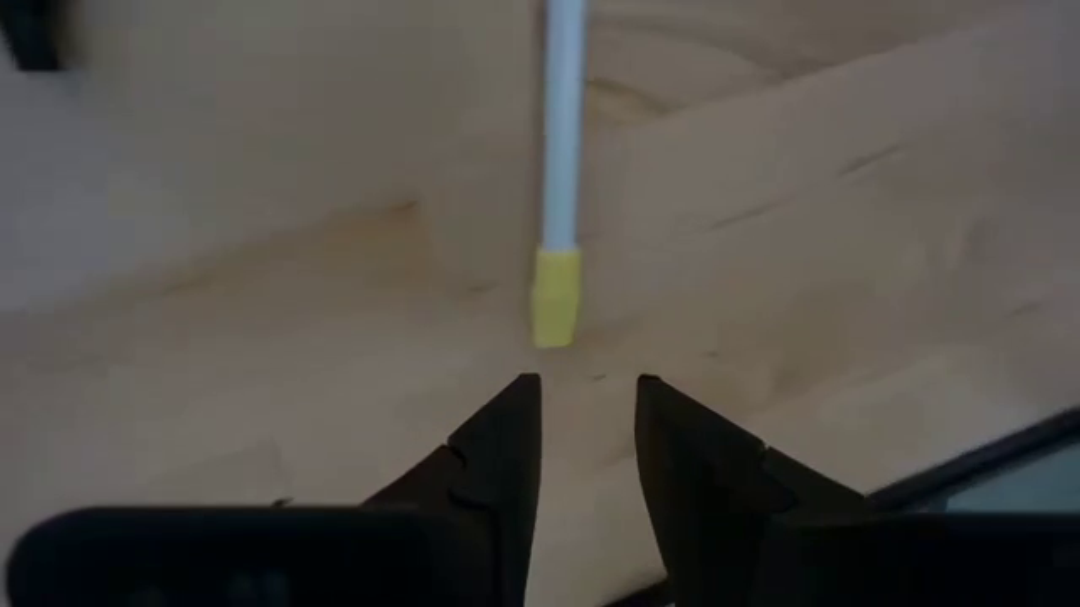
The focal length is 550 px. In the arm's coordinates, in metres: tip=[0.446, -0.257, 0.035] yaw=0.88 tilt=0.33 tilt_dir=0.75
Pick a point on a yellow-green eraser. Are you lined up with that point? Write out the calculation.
Yellow-green eraser: at (557, 280)
Where the gripper would land: (537, 332)
Gap right in the picture ≈ 0.005 m
Gap up in the picture ≈ 0.014 m
Picture right, in the arm's axes = (cos(yaw), sin(yaw)) = (cos(0.88), sin(0.88)) = (0.637, 0.771)
Picture up, in the arm's axes = (-sin(yaw), cos(yaw)) = (-0.771, 0.637)
Move = gap right · picture right + gap up · picture up = 0.005 · (0.637, 0.771) + 0.014 · (-0.771, 0.637) = (-0.008, 0.013) m
New position = tip + move = (0.446, -0.257) + (-0.008, 0.013) = (0.438, -0.244) m
Length of the move = √((-0.008)² + 0.013²) = 0.015 m
Lined up (within 0.02 m)? 0.015 < 0.02, so yes
